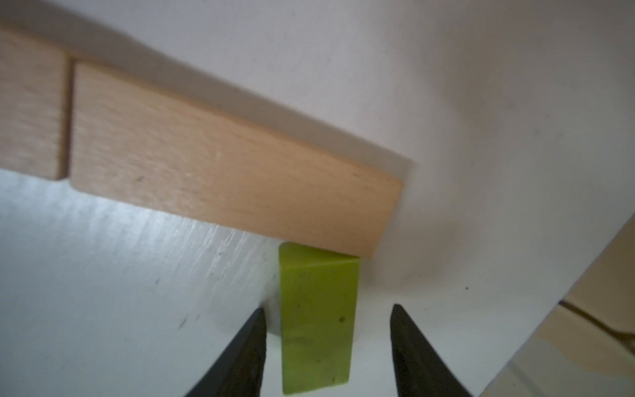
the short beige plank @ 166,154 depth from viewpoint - 0.061m
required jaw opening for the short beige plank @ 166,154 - 0.031m
